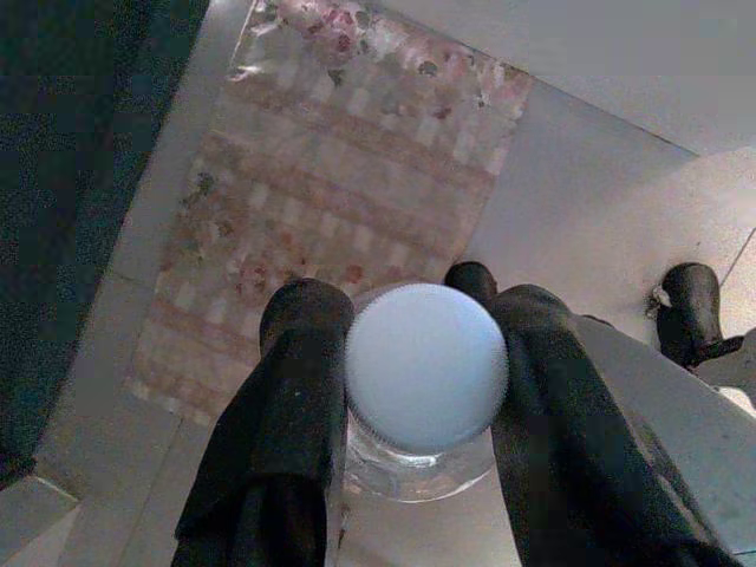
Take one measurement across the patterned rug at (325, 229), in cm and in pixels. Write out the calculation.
Physical size ~ 37.6 cm
Edge pixels: (189, 175), (442, 276)
Size in the image = sqrt((442 - 189)**2 + (276 - 175)**2) = 272 px
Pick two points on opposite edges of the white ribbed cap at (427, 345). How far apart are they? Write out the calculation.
Physical size ~ 2.8 cm
Edge pixels: (427, 284), (427, 453)
Size in the image = 453 - 284 = 169 px
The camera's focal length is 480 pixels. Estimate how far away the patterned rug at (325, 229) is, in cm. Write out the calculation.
Distance from the camera = focal length * physical size / size in the image = 480 * 37.6 / 272 = 66.4 cm
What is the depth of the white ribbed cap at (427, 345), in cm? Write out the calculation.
Distance from the camera = focal length * physical size / size in the image = 480 * 2.8 / 169 = 8.0 cm
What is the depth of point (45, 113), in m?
0.49
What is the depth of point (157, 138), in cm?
66.7
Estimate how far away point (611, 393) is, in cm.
6.5
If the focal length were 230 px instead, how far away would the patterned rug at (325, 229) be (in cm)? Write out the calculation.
Distance from the camera = focal length * physical size / size in the image = 230 * 37.6 / 272 = 31.8 cm
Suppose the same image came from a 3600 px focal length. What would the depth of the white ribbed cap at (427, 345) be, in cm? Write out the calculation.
Distance from the camera = focal length * physical size / size in the image = 3600 * 2.8 / 169 = 59.6 cm
